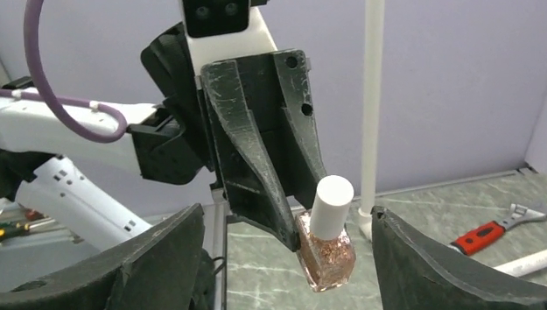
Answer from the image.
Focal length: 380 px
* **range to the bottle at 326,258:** 176 millimetres
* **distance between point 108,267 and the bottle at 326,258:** 110 millimetres
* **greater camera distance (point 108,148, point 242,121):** point 108,148
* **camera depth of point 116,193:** 817 millimetres
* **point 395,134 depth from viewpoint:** 790 millimetres
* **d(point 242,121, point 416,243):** 143 millimetres
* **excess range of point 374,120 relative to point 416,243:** 495 millimetres
